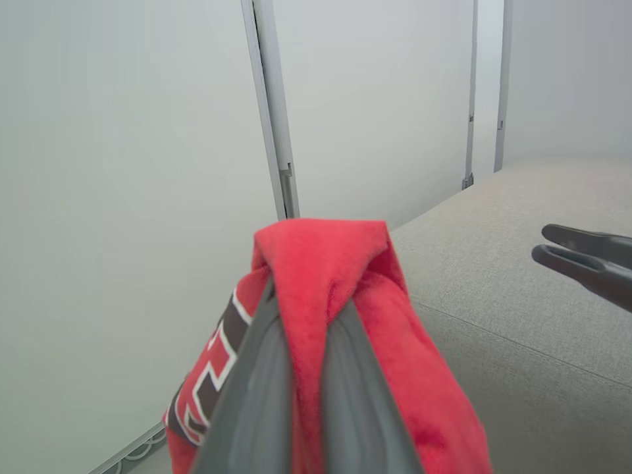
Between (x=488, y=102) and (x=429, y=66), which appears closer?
(x=429, y=66)

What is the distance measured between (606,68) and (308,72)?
1.03 metres

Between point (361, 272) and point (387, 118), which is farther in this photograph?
point (387, 118)

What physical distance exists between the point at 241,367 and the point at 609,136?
1496 mm

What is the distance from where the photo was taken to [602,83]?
1040 millimetres

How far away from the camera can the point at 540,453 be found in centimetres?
37.6

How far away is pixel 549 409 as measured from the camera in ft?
1.18

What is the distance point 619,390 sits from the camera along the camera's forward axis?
320 millimetres

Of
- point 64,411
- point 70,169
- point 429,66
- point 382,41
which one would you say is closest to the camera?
point 70,169

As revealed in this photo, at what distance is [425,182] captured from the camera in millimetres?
1249

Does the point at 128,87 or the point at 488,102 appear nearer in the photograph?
the point at 128,87

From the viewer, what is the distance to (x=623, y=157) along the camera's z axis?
91.7cm

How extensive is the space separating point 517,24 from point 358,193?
942mm

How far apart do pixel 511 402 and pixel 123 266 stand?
23.63 inches

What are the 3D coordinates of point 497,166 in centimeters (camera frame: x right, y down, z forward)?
(82.4, -32.1, 146.5)

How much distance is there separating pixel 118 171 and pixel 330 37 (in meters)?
0.58

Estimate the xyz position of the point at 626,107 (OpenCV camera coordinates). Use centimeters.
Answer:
(101.8, -42.4, 101.5)

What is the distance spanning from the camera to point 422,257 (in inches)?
22.17

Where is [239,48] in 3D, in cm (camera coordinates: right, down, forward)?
(-15.0, -37.0, 61.3)

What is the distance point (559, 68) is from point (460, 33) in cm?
37.4

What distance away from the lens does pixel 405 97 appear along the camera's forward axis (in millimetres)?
1037

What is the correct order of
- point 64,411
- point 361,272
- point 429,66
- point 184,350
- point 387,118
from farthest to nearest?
point 429,66 > point 387,118 > point 184,350 > point 64,411 > point 361,272

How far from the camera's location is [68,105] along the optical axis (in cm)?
44.4
